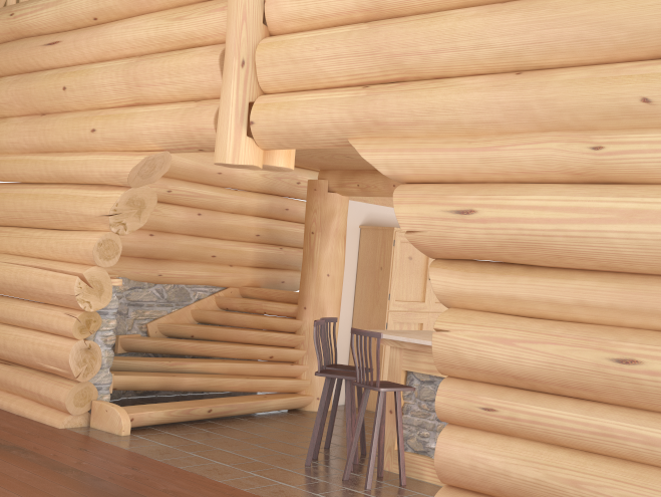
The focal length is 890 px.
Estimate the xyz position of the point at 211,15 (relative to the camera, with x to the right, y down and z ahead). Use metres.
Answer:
(-1.03, -2.01, 7.77)

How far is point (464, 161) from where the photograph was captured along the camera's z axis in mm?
5847

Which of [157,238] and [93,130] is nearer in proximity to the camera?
[93,130]

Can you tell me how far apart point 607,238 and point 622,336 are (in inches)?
22.3

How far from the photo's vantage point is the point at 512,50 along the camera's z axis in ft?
18.6

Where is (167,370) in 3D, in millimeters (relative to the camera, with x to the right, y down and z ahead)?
(-1901, 1425, 10348)

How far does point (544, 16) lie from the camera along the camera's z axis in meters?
5.48

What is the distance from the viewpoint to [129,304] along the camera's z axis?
428 inches

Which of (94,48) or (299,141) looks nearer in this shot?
(299,141)

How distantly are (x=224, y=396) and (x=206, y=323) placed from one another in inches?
39.3

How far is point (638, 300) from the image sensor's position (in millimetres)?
5023

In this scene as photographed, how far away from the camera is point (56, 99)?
9.41m

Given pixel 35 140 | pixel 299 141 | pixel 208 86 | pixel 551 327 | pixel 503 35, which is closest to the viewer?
pixel 551 327

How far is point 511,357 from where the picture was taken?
542cm

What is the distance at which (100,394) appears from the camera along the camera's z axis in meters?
9.14

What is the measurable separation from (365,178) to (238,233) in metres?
2.11

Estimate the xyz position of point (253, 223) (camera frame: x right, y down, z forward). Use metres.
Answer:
(-1.04, -0.34, 12.09)

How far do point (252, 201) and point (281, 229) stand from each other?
659 millimetres

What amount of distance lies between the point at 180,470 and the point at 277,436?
77.3 inches

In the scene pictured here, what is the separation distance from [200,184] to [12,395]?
3.51m

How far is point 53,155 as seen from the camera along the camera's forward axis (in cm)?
942

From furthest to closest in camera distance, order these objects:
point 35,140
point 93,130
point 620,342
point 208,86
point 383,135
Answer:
1. point 35,140
2. point 93,130
3. point 208,86
4. point 383,135
5. point 620,342

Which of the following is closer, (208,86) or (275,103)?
(275,103)
